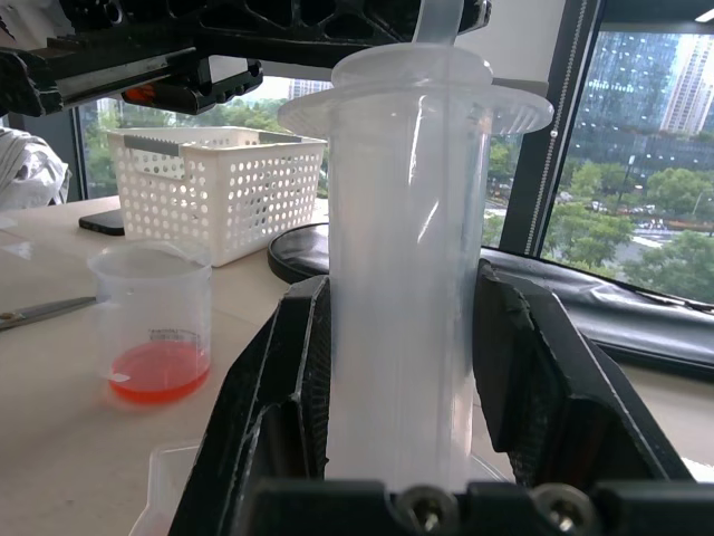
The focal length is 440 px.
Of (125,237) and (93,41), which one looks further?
(125,237)

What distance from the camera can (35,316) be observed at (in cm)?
34.6

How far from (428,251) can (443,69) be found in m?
0.04

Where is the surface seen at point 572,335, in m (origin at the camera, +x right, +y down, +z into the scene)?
(0.034, 0.010, 0.068)

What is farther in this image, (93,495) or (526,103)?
(93,495)

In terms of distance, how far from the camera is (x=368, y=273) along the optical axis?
0.309ft

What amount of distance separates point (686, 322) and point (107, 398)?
537 mm

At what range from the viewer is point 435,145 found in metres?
0.09

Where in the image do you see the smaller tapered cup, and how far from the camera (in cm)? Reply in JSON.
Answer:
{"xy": [156, 334], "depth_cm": 26.6}

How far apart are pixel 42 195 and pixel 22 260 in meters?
0.57

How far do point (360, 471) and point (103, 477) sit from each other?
179mm

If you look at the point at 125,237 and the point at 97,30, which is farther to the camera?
the point at 125,237

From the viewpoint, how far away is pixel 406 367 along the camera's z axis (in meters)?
0.09

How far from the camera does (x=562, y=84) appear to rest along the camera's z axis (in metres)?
0.71

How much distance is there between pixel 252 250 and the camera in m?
0.52

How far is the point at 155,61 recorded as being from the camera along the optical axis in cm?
10.9

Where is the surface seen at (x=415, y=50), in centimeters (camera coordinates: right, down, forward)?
(1.2, -4.1, 8.2)

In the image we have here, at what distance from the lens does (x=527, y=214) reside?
0.78 meters
